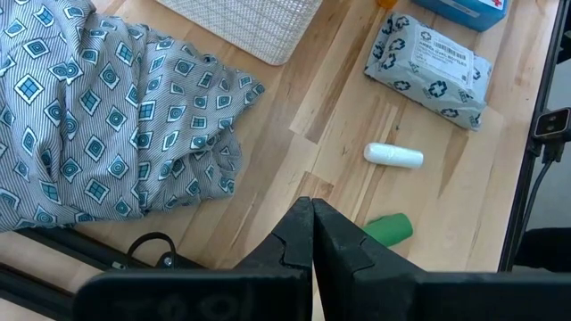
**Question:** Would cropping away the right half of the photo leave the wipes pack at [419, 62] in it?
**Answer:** no

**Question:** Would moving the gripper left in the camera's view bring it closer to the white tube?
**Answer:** no

